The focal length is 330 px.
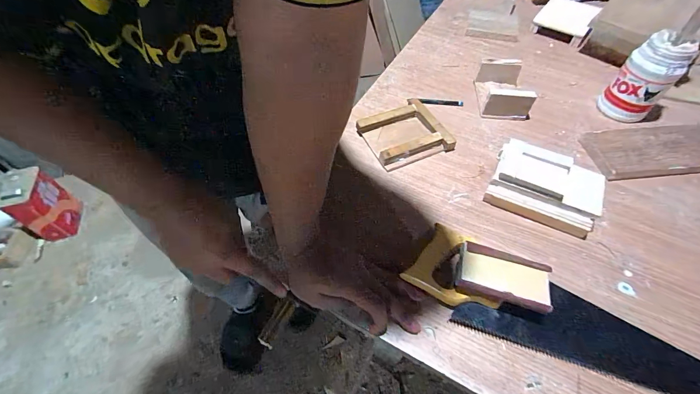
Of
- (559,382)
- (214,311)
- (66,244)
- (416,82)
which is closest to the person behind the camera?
(559,382)

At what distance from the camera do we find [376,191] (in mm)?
496

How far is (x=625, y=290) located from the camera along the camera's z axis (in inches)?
16.24

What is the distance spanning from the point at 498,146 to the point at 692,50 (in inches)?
11.78

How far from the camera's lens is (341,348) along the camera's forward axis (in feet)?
3.347

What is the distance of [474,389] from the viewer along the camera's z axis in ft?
1.143

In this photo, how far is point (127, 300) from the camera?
3.659ft

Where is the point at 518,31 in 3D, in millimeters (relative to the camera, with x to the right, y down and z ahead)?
(388, -381, 755)

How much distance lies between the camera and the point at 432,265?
15.92 inches

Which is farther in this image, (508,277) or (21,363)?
(21,363)

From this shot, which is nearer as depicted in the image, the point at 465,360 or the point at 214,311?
the point at 465,360

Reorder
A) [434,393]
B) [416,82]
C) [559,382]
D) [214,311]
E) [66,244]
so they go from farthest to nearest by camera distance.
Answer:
[66,244]
[214,311]
[434,393]
[416,82]
[559,382]

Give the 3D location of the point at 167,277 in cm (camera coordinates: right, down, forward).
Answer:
(-65.1, 28.9, 117.0)

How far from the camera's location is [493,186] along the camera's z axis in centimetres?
48.0

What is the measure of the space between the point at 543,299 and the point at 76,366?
1304mm

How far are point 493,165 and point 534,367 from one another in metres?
0.293

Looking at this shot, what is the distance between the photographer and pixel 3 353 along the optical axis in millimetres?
1029

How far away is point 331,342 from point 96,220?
3.447ft

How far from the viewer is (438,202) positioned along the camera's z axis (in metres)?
0.486

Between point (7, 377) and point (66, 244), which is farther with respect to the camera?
point (66, 244)

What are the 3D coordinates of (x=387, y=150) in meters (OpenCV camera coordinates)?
(0.059, -0.074, 0.519)

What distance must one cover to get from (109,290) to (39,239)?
1.278 feet

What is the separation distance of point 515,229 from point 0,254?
5.388ft
